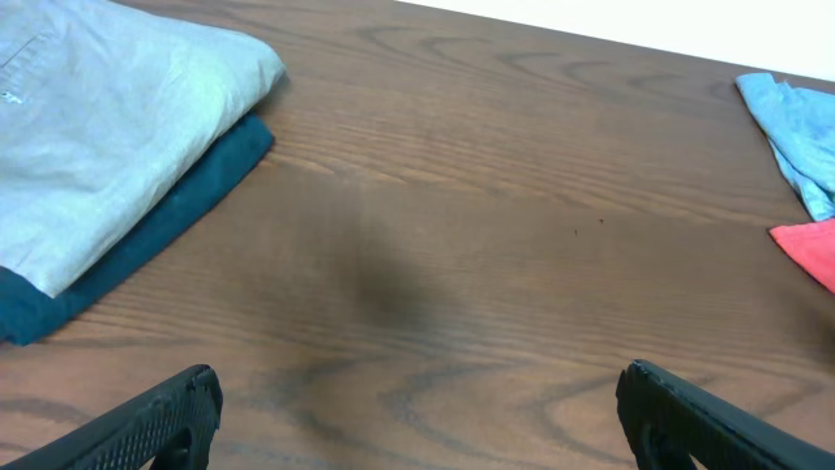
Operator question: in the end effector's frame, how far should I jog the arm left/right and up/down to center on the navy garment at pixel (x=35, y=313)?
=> 0.261 m to the left and 0.101 m down
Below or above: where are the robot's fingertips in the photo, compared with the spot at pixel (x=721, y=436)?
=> Above
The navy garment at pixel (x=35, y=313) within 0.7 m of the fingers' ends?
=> Yes
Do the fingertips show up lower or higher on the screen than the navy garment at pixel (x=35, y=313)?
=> Lower
